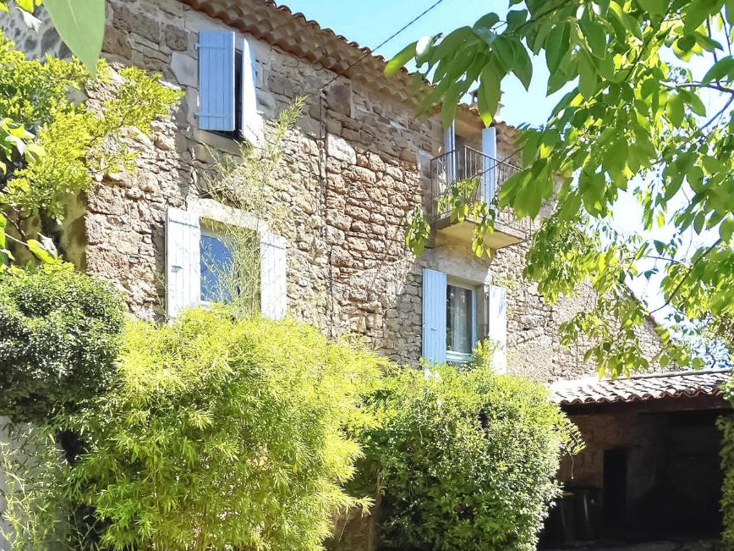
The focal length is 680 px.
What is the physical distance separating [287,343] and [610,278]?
2.35m

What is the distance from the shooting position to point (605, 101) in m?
1.91

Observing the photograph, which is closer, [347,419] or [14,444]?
[14,444]

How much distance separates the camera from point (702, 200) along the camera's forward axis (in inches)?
85.4

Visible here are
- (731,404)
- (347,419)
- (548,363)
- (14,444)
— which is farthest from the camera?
(548,363)

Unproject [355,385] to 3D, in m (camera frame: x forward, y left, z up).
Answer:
(5.92, 0.10, -0.96)

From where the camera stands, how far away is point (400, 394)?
658 centimetres

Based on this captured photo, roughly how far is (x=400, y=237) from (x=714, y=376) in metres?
5.08

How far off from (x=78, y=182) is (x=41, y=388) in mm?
1854

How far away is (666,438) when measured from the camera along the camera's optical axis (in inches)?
456

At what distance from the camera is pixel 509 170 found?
9048 millimetres

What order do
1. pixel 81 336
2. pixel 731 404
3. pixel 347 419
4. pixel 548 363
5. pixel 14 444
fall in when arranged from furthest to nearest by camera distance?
pixel 548 363 → pixel 731 404 → pixel 347 419 → pixel 14 444 → pixel 81 336

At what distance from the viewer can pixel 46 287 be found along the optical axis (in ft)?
13.2

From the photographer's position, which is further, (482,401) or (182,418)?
(482,401)

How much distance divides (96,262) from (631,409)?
668 cm

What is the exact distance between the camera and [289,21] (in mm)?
6929

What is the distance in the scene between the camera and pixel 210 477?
4.39 metres

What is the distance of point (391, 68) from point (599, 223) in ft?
13.5

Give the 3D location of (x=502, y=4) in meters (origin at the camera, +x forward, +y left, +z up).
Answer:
(2.50, -0.51, 1.01)

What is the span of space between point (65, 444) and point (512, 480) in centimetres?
388

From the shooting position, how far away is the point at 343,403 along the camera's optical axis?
5.39 m

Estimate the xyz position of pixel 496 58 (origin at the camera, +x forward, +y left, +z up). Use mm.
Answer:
(1381, -267, 445)

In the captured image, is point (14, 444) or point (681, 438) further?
point (681, 438)
